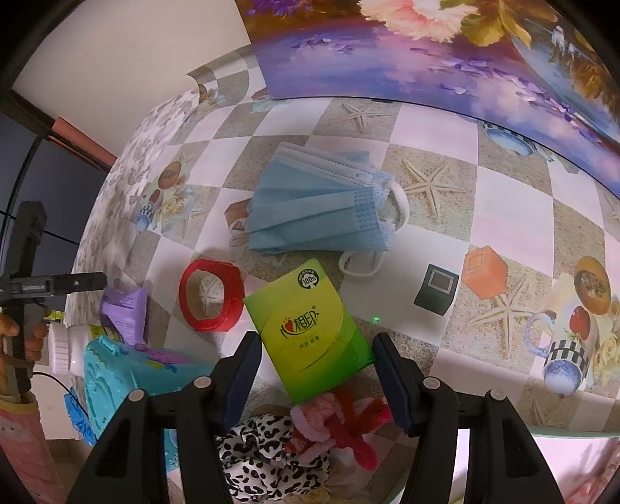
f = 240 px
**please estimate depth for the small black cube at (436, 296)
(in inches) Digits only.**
4.7

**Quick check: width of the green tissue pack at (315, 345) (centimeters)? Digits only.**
4.3

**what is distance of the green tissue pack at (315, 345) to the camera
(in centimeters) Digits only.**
11.0

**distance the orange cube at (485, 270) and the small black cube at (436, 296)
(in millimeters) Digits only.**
35

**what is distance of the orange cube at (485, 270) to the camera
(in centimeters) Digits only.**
11.2

